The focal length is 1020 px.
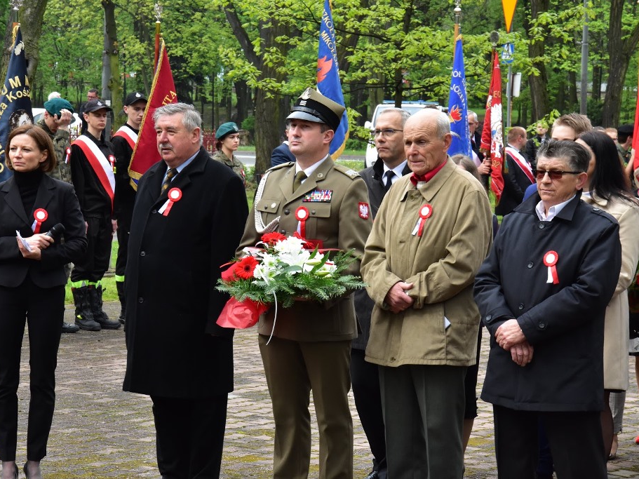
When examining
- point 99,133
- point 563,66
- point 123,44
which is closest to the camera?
point 99,133

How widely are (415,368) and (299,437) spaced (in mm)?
819

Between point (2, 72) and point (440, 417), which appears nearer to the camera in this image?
point (440, 417)

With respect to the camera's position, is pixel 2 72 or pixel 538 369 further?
pixel 2 72

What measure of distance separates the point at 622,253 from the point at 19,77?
21.4ft

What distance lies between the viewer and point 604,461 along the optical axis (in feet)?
15.6

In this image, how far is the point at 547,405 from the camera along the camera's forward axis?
462 cm

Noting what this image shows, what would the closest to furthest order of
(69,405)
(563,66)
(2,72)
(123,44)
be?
(69,405), (2,72), (563,66), (123,44)

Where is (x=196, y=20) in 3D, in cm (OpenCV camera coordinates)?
(-541, -964, 4471)

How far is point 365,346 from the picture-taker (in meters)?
6.04

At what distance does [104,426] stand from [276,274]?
300cm

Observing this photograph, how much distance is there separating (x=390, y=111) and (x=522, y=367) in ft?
6.59

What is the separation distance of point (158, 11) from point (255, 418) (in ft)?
17.3

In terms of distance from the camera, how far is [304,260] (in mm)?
5027

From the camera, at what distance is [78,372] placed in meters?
9.25

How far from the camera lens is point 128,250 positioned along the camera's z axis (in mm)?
5693

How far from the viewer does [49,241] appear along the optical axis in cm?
618

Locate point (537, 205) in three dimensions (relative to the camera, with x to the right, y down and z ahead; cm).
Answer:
(106, -16, 492)

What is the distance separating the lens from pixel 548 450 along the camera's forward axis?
20.5ft

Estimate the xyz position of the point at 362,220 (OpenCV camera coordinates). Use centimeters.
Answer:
(23, -10, 553)

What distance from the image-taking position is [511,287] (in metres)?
4.83

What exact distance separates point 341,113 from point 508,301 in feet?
4.88
